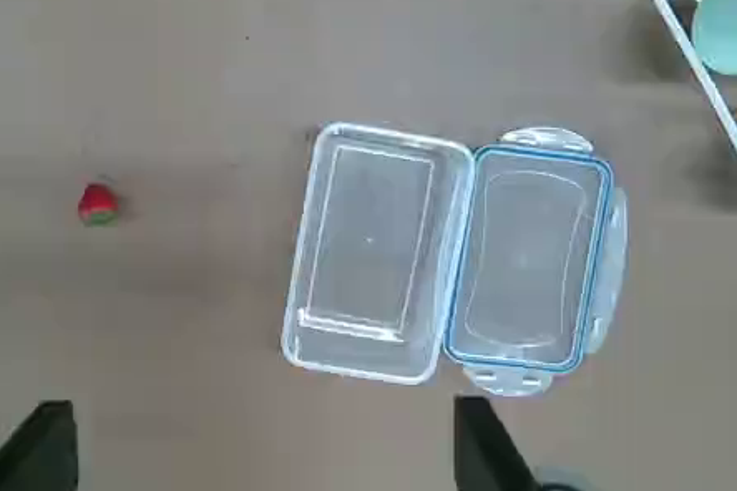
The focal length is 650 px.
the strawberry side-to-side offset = 7 inches left.
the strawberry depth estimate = 22 inches.
